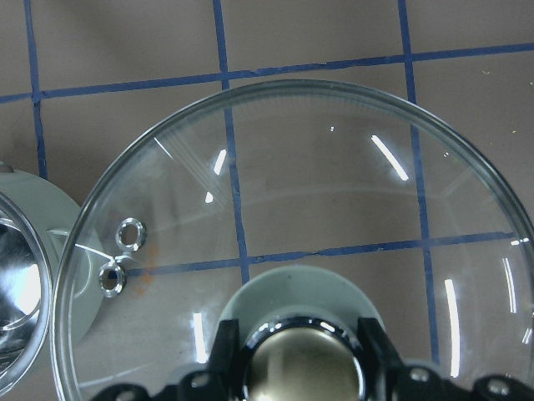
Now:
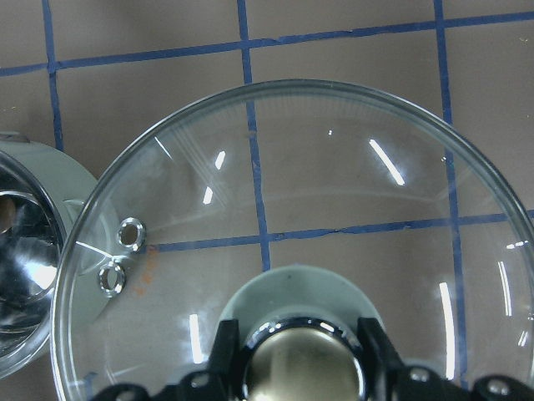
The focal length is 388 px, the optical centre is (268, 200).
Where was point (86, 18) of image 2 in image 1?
[70, 50]
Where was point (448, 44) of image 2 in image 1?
[416, 76]
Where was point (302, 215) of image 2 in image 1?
[281, 238]
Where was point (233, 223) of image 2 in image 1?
[214, 247]
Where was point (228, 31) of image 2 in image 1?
[208, 63]
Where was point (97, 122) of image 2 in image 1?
[80, 150]
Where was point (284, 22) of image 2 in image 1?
[262, 55]
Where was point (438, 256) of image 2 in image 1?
[411, 277]
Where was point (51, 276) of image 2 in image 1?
[35, 301]
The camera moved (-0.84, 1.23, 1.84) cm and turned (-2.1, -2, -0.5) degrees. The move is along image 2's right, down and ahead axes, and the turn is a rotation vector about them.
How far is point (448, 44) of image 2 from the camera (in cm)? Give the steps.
Same point in image 1: (416, 76)
Lens distortion: small
Without the rotation = (416, 76) rotated by (2.1, 2, 0.5) degrees = (435, 60)
Parallax in y = 60 - 44 = 16 px
Pixels from centre = 60 - 200 = -140 px
Depth = (focal length × move down - pixels from centre × move ahead) / parallax = (388 × 1.23 - (-140) × 1.84) / 16 = (477.24 - (-257.6)) / 16 = 734.84 / 16 = 45.9 cm
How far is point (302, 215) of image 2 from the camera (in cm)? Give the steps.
Same point in image 1: (281, 238)
Lens distortion: small
Without the rotation = (281, 238) rotated by (2.1, 2, 0.5) degrees = (294, 224)
Parallax in y = 224 - 215 = 9 px, too small to triangulate
Depth ≈ 47.9 cm
